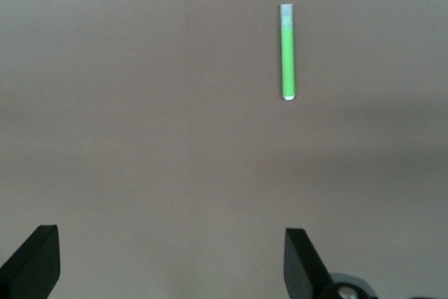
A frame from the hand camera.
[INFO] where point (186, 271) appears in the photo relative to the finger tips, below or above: below
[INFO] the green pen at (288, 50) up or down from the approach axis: up
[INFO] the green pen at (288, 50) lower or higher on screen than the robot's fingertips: higher
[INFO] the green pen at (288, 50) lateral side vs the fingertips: right
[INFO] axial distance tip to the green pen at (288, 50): 379 millimeters
